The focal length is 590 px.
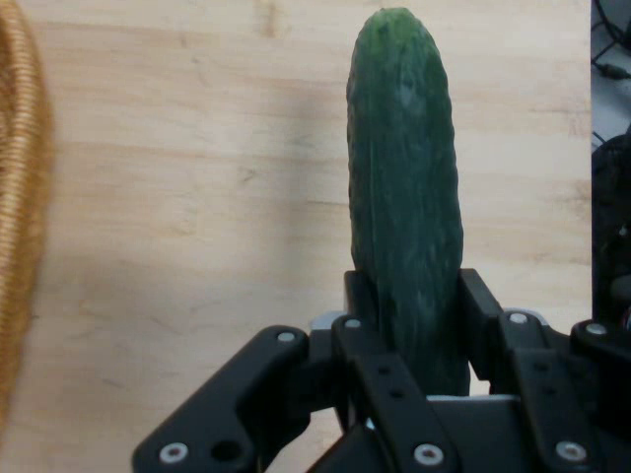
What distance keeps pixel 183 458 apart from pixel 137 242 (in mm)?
237

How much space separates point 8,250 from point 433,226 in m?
0.17

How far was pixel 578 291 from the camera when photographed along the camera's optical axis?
1.047 ft

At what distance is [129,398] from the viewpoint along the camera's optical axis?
0.999 feet

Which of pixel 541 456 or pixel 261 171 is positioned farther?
pixel 261 171

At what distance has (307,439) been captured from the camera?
30.5cm

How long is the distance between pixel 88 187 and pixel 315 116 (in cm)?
13.1

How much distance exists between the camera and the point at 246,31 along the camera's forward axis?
1.153ft

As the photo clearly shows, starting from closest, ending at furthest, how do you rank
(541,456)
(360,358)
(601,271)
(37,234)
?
(541,456), (360,358), (37,234), (601,271)

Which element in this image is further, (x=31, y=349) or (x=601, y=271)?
(x=601, y=271)

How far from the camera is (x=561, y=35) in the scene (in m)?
0.35

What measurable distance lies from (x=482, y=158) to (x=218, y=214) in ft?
0.49

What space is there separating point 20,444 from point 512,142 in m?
0.30

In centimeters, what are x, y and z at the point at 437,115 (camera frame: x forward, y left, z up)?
(19.2, -3.9, 3.9)

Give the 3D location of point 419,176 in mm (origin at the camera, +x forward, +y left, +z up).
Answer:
(187, -32, 19)

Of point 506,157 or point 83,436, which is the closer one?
point 83,436

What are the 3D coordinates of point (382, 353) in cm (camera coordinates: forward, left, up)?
(13.2, -1.5, -2.6)

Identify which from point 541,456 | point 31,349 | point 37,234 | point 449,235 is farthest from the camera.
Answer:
point 31,349

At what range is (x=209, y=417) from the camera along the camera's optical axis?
0.11m

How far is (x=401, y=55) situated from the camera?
19.3 centimetres

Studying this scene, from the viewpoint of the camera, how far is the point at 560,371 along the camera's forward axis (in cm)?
11.7

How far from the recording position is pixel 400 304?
18.0 centimetres

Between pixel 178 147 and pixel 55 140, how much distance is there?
0.223 ft
